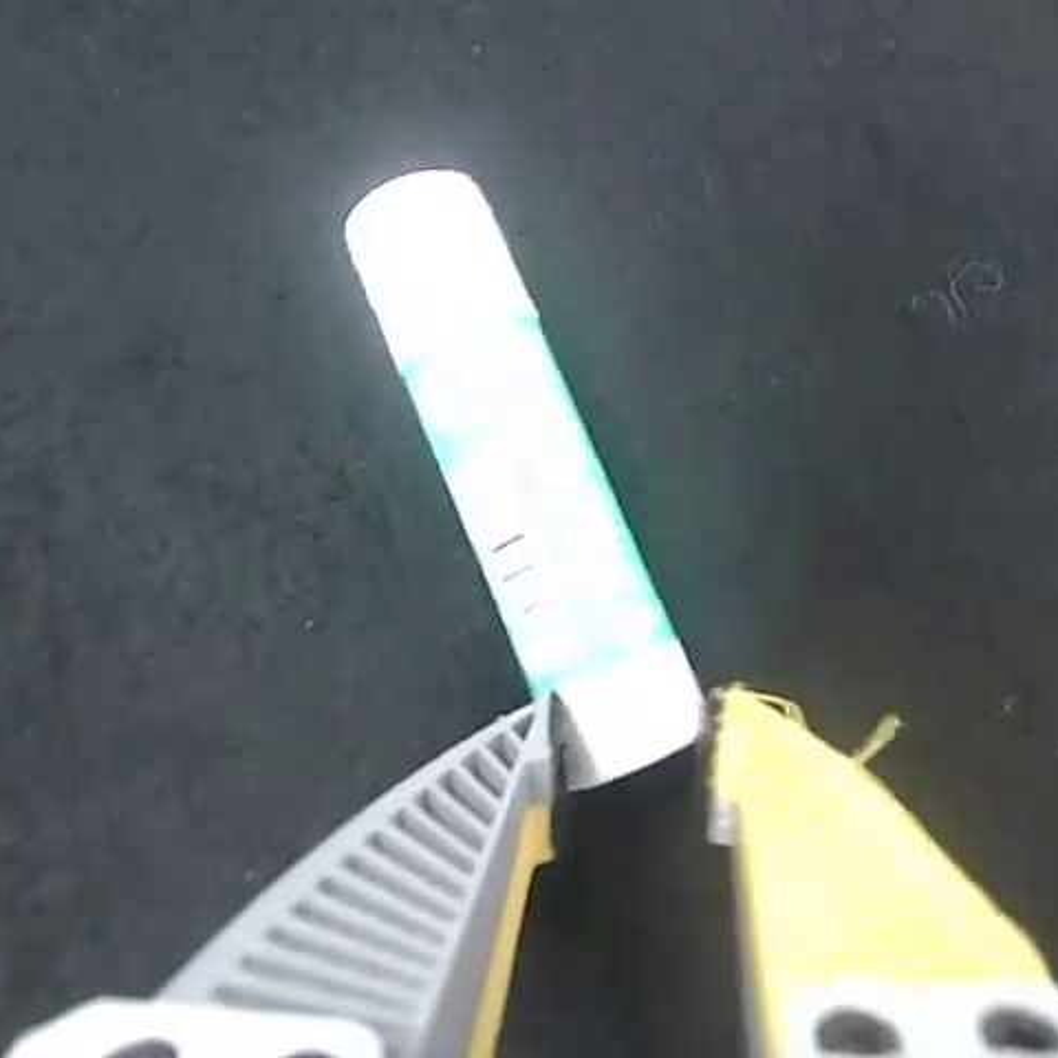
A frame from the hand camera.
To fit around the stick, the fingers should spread 24 millimetres.
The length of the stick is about 93 millimetres.
